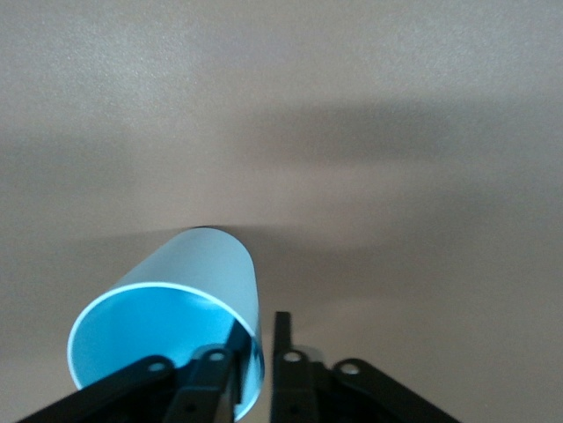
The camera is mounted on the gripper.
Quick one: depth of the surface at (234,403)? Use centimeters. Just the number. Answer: 12.4
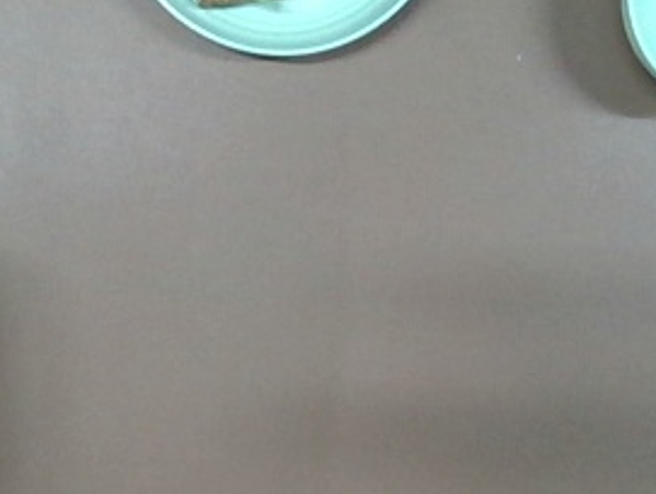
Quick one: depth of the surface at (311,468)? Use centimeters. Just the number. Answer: 60.4
